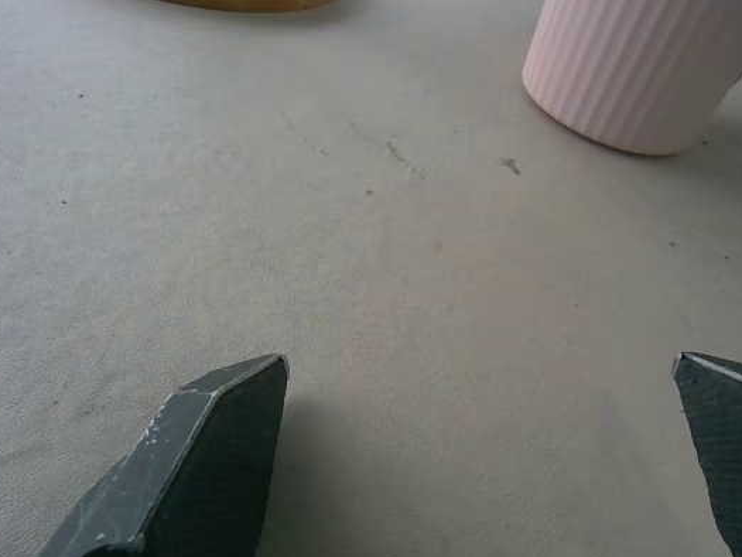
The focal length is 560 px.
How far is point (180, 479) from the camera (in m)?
0.063
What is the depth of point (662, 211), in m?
0.194
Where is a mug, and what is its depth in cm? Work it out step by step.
Location: (640, 61)
Endpoints: (522, 77), (741, 77)
Size in pixels = 741 - 522 = 219 px
True size ~ 7.8 cm
Depth = focal length * true size / size in pixels = 560 * 7.8 / 219 = 19.9 cm
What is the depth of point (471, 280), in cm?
14.2
